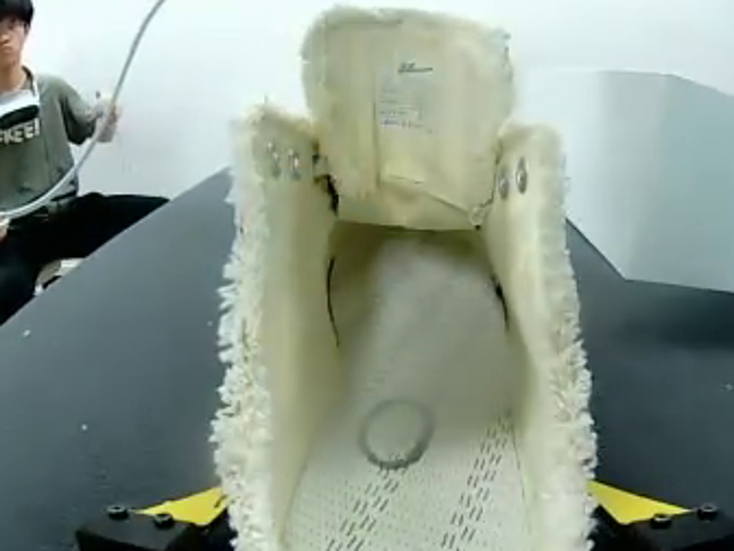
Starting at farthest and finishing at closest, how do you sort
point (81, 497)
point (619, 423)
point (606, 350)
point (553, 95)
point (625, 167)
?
point (553, 95)
point (625, 167)
point (606, 350)
point (619, 423)
point (81, 497)

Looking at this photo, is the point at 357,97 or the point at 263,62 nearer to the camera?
the point at 357,97

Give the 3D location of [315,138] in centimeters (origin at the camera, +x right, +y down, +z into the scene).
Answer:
(-1.9, -4.8, 15.8)

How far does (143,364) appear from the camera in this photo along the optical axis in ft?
0.60

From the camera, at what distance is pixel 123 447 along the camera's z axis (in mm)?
137

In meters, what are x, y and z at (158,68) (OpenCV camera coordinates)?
(-0.768, -0.760, 1.434)

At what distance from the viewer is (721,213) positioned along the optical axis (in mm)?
243

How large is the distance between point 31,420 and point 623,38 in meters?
1.65

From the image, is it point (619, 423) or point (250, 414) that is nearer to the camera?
point (250, 414)

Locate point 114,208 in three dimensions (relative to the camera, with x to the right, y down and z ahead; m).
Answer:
(-0.776, -0.220, 1.254)

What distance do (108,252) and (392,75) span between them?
25.6 centimetres

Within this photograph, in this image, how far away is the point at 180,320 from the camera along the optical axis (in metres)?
0.21

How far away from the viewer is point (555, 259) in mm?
100

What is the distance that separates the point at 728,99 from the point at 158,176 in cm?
176.8

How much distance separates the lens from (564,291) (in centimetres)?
9.7

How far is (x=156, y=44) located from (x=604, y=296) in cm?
169.9

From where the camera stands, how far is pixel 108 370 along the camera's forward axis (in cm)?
17.7

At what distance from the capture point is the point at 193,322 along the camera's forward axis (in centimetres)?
21.4

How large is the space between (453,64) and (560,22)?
56.08 inches

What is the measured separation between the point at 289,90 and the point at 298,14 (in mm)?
267

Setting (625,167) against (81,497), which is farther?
(625,167)

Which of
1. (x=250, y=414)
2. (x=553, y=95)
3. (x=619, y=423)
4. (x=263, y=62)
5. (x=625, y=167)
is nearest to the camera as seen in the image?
(x=250, y=414)

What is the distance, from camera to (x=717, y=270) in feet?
0.86
